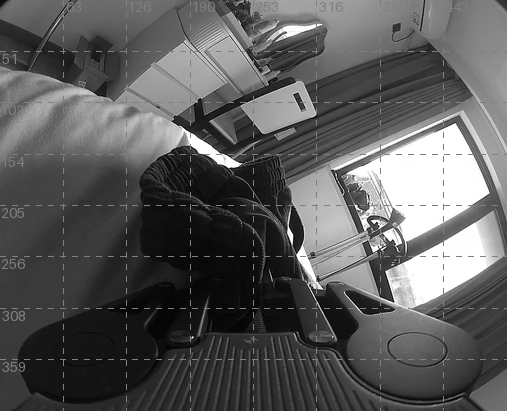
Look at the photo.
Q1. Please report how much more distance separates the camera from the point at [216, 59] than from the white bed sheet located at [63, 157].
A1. ~73.9 cm

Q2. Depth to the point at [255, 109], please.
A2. ~116.0 cm

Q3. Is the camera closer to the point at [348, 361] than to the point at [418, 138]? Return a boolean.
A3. true

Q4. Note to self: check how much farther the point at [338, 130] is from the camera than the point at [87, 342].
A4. ~158.7 cm

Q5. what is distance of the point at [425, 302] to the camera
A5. ~125.3 cm

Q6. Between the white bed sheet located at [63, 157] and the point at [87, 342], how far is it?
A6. ~13.3 cm

